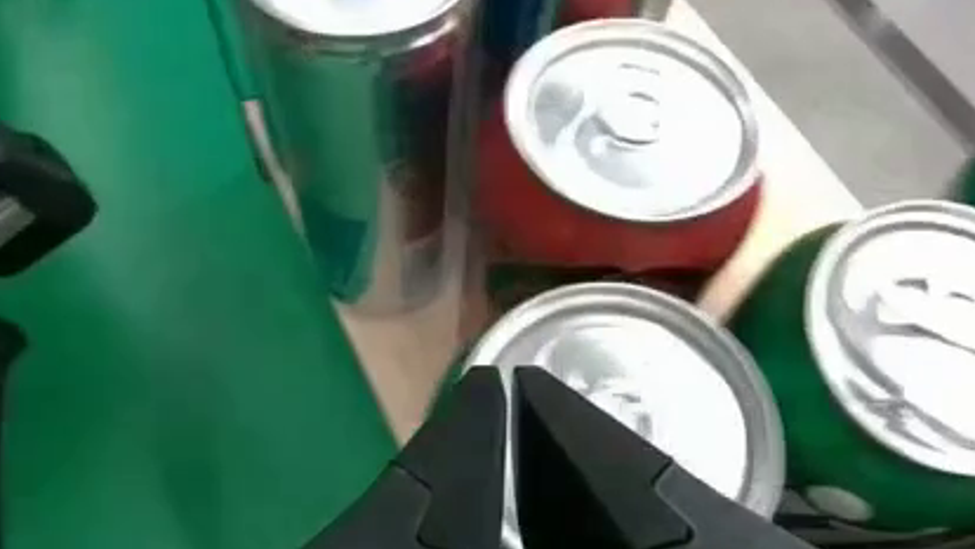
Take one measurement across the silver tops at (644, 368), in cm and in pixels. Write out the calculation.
Actual span ≈ 4.8 cm
Endpoints: (521, 307), (780, 437)
Apparent span = √((780 - 521)² + (437 - 307)²) = 290 px
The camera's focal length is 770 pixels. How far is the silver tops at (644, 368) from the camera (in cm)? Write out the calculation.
Distance = focal length · actual span / apparent span = 770 · 4.8 / 290 = 12.7 cm
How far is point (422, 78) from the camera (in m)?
0.17
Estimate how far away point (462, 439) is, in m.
0.08
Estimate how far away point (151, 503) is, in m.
0.28
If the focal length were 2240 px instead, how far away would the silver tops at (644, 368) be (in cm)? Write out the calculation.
Distance = focal length · actual span / apparent span = 2240 · 4.8 / 290 = 37.1 cm
